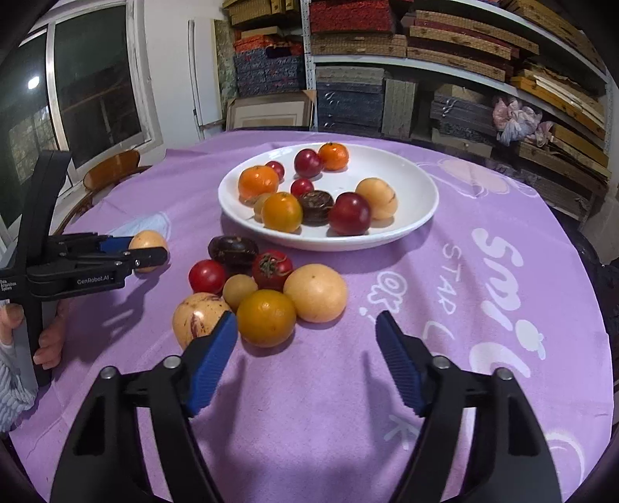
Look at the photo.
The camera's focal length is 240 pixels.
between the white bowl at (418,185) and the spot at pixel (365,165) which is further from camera spot at pixel (365,165)
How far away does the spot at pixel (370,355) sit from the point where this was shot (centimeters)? 14.3
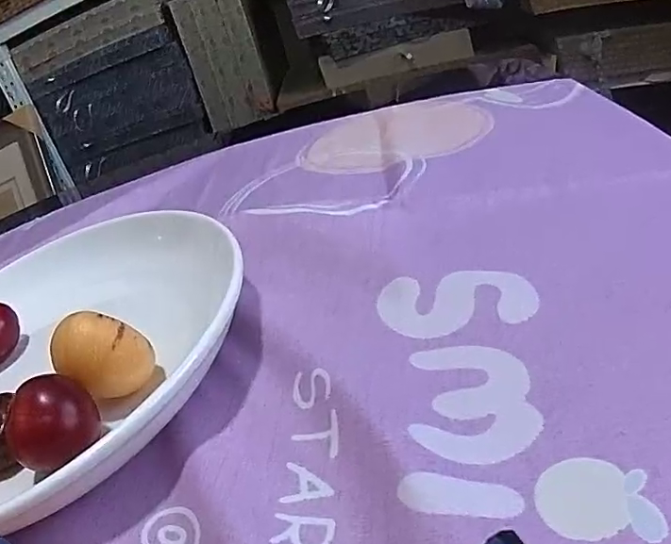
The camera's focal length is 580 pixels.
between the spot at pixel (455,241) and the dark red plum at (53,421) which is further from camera spot at pixel (455,241)
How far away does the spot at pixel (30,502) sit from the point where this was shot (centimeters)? 16.4
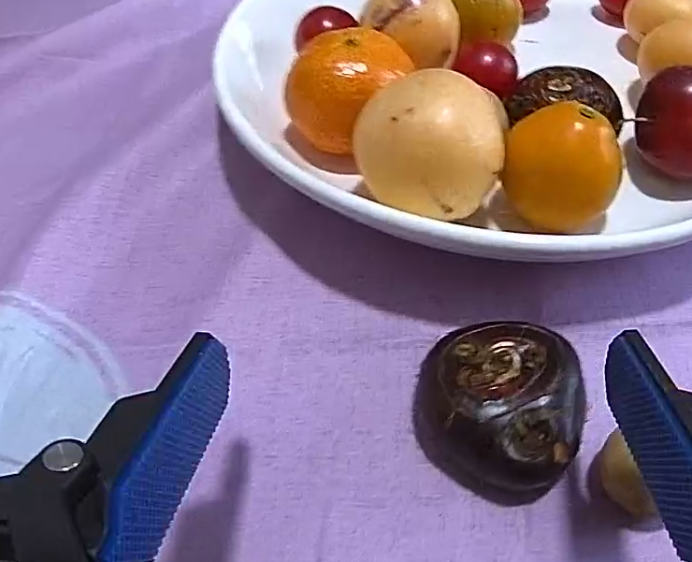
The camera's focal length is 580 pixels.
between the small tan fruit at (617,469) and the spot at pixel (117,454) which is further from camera small tan fruit at (617,469)
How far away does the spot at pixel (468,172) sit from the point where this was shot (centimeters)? 15.3
